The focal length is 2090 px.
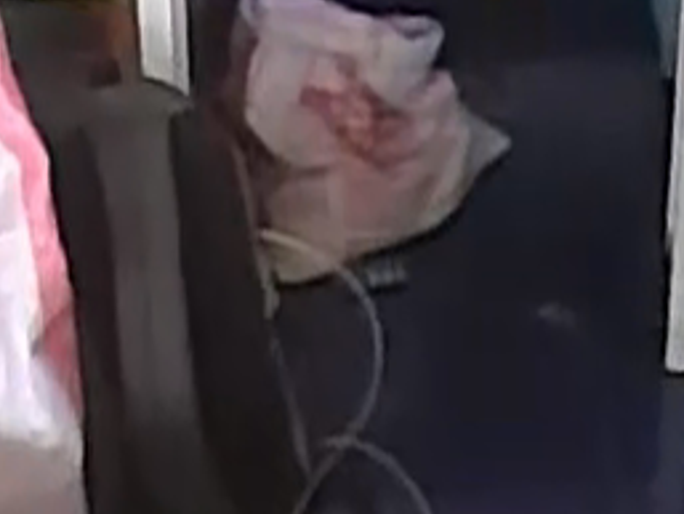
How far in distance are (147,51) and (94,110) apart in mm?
66

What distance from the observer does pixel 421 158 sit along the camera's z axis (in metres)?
2.48

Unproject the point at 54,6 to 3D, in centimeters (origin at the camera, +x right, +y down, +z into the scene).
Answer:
(-22.6, -19.6, 162.9)

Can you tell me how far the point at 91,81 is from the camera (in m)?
1.62

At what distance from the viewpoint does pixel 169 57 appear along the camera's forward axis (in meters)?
1.66

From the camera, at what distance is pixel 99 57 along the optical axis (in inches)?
63.63

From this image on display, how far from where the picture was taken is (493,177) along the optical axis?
288.2 centimetres

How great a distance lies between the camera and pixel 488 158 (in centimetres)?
278.0

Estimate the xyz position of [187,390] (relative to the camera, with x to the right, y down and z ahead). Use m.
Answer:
(-0.132, 0.114, 1.788)

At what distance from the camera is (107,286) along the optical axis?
175.0cm

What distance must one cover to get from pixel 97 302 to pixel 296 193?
585mm

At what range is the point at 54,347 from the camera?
61.83 inches

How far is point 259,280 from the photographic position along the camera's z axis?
1.72 metres

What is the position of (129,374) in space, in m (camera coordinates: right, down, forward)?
(-0.184, 0.101, 1.797)
